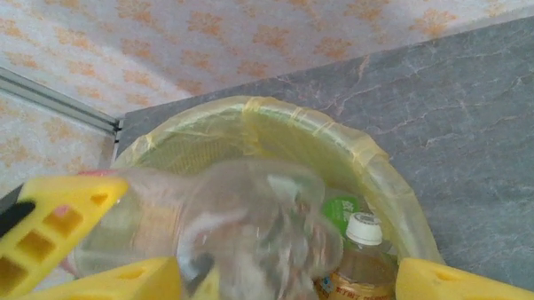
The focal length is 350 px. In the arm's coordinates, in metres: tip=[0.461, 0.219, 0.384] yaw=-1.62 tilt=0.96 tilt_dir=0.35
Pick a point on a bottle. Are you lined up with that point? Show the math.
Bottle: pixel (357, 292)
Going straight down, the gripper lands at: (444, 286)
Gap right in the picture ≈ -0.047 m
Gap up in the picture ≈ -0.005 m
Picture right, in the arm's axes = (cos(yaw), sin(yaw)) = (cos(-1.62), sin(-1.62)) = (-0.049, -0.999)
Picture up, in the arm's axes = (-sin(yaw), cos(yaw)) = (0.999, -0.049)
Move = gap right × picture right + gap up × picture up = -0.047 × (-0.049, -0.999) + (-0.005) × (0.999, -0.049) = (-0.003, 0.047) m
New position = tip + move = (0.461, 0.219) + (-0.003, 0.047) = (0.458, 0.266) m
Distance to move = √((-0.003)² + 0.047²) = 0.047 m
Lined up (within 0.02 m)? 0.047 ≥ 0.02, so no
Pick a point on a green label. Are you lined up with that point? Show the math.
Green label: pixel (338, 209)
Going straight down, the gripper lands at: (444, 286)
Gap right in the picture ≈ -0.068 m
Gap up in the picture ≈ 0.067 m
Picture right, in the arm's axes = (cos(yaw), sin(yaw)) = (cos(-1.62), sin(-1.62)) = (-0.049, -0.999)
Picture up, in the arm's axes = (-sin(yaw), cos(yaw)) = (0.999, -0.049)
Move = gap right × picture right + gap up × picture up = -0.068 × (-0.049, -0.999) + 0.067 × (0.999, -0.049) = (0.070, 0.065) m
New position = tip + move = (0.461, 0.219) + (0.070, 0.065) = (0.531, 0.284) m
Distance to move = √(0.070² + 0.065²) = 0.096 m
Lined up (within 0.02 m)? 0.096 ≥ 0.02, so no
